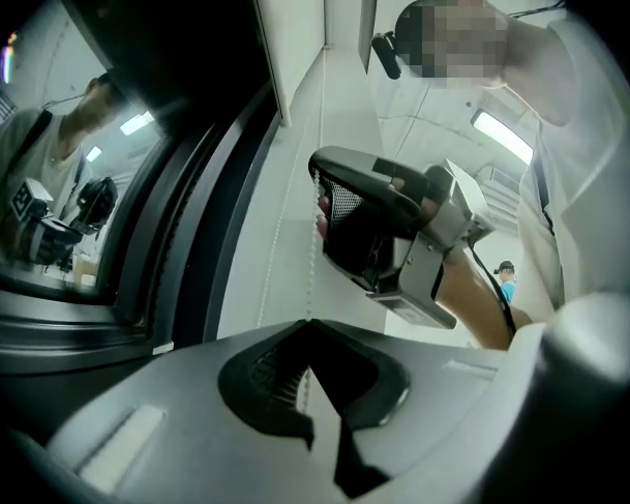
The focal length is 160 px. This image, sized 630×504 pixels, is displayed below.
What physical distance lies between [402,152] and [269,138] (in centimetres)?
208.5

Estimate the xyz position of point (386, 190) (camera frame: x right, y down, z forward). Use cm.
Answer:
(5.6, -4.7, 11.1)

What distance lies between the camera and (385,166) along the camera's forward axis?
114 mm

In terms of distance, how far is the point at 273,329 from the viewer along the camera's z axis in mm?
91

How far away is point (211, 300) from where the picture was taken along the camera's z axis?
17.3 centimetres

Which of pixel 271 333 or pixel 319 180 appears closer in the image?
pixel 271 333

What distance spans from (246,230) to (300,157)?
0.170 meters

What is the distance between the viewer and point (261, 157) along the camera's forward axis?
24.6 cm

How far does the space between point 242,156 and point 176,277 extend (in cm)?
21.2

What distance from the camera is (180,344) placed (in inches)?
5.95

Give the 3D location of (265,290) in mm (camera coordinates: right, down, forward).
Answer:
(-69, 54, 210)

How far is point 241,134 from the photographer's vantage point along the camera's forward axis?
23.8cm

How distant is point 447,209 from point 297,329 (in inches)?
5.40

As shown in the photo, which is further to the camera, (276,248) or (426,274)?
(276,248)

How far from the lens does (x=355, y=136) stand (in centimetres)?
27.8

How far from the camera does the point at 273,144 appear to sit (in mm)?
277

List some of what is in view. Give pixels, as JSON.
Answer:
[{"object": "chain", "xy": [309, 294]}, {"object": "person", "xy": [42, 180]}]

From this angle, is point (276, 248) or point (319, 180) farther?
point (276, 248)
